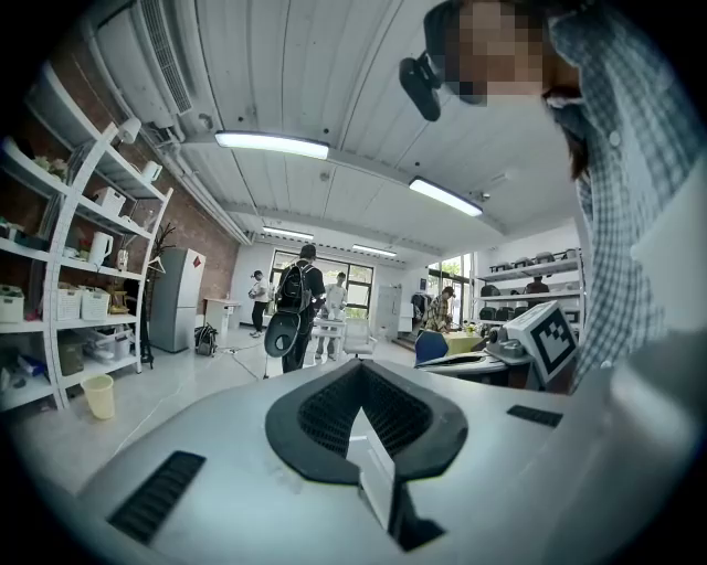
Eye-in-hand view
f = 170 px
The range from the camera to the surface at (x=286, y=140) is 1.2 meters.
The surface at (x=460, y=230) is at a depth of 3.2 meters.
Looking at the surface at (x=334, y=180) and the surface at (x=360, y=129), the camera sits closer to the surface at (x=360, y=129).
Of the surface at (x=497, y=224) and the surface at (x=360, y=170), the one in front from the camera's view is the surface at (x=360, y=170).
In camera coordinates, the surface at (x=428, y=156) has a depth of 1.6 meters.
